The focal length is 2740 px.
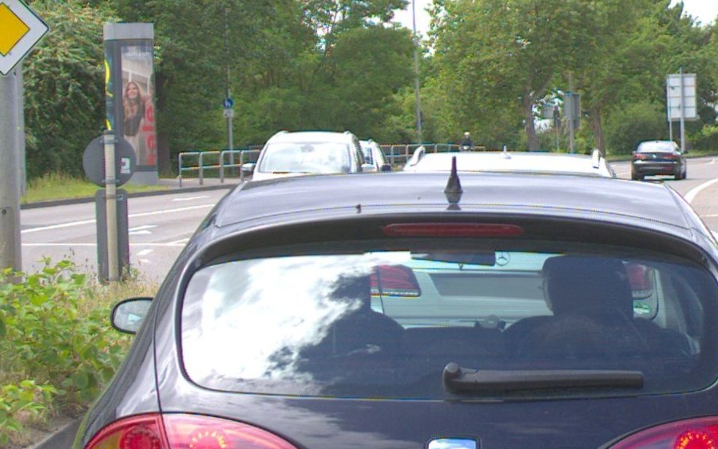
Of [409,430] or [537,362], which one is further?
[537,362]

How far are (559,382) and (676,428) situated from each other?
73 centimetres

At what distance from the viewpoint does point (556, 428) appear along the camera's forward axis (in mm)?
5287

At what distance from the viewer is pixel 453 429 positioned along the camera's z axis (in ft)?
17.5

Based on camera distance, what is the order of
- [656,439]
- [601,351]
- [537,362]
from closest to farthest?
[656,439], [601,351], [537,362]

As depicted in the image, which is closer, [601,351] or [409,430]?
[409,430]

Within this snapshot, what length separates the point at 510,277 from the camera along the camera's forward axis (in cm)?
551

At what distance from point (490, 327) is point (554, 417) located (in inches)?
10.6

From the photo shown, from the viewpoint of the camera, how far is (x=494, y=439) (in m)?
5.32

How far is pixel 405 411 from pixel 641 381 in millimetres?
526

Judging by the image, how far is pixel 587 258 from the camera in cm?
557

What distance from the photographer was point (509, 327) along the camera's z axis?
5.56 metres

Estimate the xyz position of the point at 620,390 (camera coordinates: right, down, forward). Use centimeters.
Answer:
(56, 35, 586)

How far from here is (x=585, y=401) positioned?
5847mm

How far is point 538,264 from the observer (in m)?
5.35

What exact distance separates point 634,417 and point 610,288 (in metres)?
0.35

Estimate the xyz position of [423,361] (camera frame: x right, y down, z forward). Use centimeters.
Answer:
(14, 29, 595)

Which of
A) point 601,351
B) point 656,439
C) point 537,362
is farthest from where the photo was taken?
point 537,362

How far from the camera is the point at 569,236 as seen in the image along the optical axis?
18.3 feet

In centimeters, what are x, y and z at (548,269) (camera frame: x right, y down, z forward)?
(39, 9, 560)

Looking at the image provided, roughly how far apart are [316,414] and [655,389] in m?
0.73

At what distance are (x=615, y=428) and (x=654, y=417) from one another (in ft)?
0.27

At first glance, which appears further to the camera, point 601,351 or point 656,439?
point 601,351
